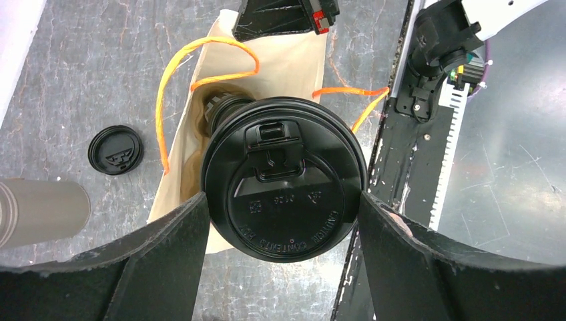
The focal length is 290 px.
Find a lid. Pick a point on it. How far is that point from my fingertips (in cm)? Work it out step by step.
Where the fingertips would meet: at (283, 197), depth ≈ 14.9 cm
Lid: at (117, 146), depth ≈ 52.4 cm
Forward = object depth − fingertip depth = 52.4 − 14.9 = 37.5 cm
Right of the fingertips ≈ -31.0 cm
Down from the fingertips ≈ -4.5 cm
Straight-line distance = √(forward² + right² + down²) = √(37.5² + (-31.0)² + (-4.5)²) = 48.9 cm
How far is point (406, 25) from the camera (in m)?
0.53
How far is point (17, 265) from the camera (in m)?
0.53
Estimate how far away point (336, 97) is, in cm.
52.3
